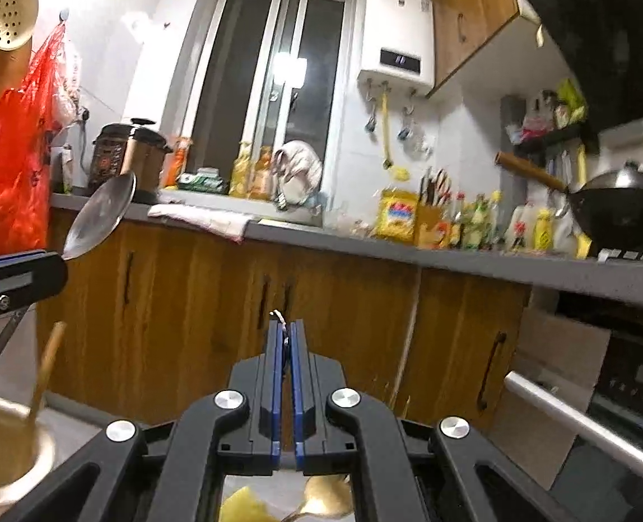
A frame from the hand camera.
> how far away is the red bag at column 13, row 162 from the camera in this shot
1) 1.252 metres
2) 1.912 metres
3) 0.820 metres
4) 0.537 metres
4
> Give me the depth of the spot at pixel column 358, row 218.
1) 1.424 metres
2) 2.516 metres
1
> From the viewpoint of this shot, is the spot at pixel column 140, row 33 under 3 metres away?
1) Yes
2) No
1
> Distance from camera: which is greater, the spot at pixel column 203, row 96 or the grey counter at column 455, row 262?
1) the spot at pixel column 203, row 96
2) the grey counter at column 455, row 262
1
